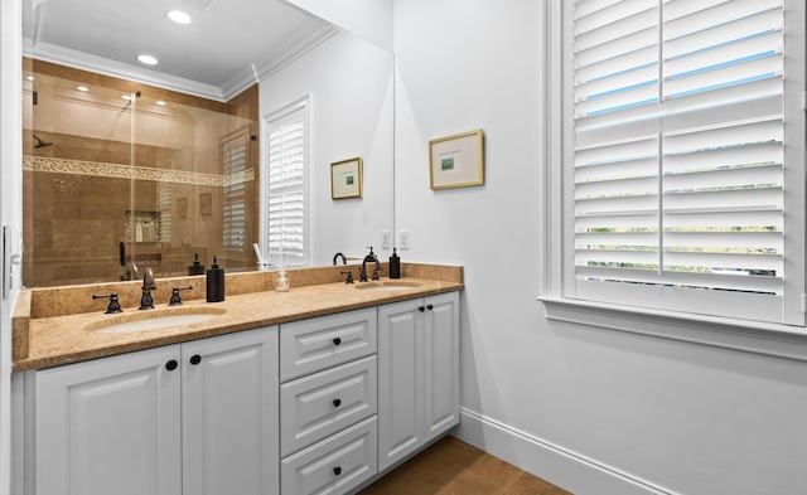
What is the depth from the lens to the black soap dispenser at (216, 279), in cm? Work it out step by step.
Edges: (215, 256), (215, 302)
Real size across the view ≈ 19.3 cm
Size in pixels = 302 - 256 = 46 px
Focal length ≈ 400 px
Distance from the camera = focal length * real size / size in pixels = 400 * 19.3 / 46 = 167.8 cm
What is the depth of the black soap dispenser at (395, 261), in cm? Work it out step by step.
Edges: (394, 247), (395, 279)
Real size across the view ≈ 19.3 cm
Size in pixels = sqrt((395 - 394)^2 + (279 - 247)^2) = 32 px
Distance from the camera = focal length * real size / size in pixels = 400 * 19.3 / 32 = 241.2 cm
